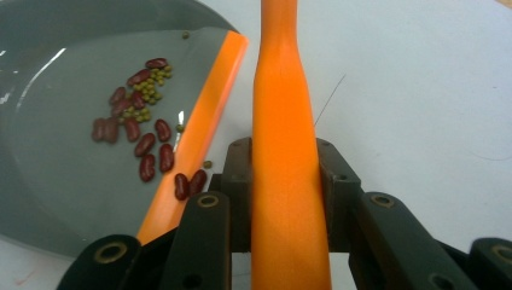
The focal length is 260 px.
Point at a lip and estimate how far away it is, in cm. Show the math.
Pixel: (199, 129)
Opposite edges: (183, 135), (208, 147)
Size in the image = sqrt((208 - 183)^2 + (147 - 135)^2) = 28 px
Real size: about 1.7 cm
Distance = focal length * real size / size in the image = 260 * 1.7 / 28 = 15.8 cm
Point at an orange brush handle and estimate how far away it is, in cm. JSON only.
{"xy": [288, 168], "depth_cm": 8.6}
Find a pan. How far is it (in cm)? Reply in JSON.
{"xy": [54, 150], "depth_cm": 16.1}
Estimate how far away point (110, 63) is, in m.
0.194
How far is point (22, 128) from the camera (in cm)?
16.7
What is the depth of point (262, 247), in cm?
7.4
